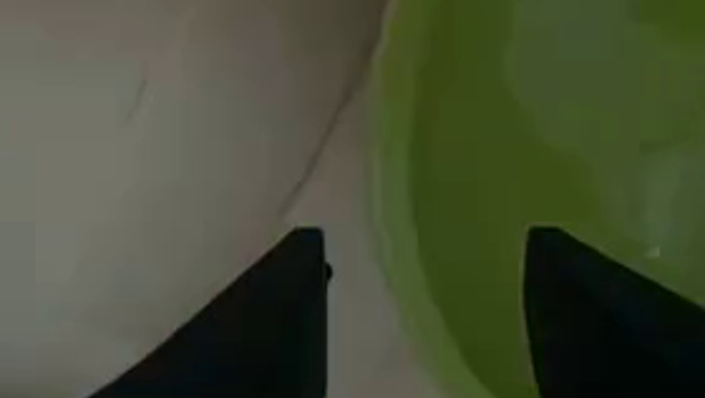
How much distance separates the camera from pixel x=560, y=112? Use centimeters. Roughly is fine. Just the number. 20
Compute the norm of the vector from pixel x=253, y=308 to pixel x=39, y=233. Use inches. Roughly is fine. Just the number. 6
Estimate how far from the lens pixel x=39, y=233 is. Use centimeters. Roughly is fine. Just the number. 22
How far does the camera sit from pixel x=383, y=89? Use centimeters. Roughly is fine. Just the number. 14
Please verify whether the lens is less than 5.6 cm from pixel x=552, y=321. nope
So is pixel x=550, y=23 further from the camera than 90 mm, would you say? yep
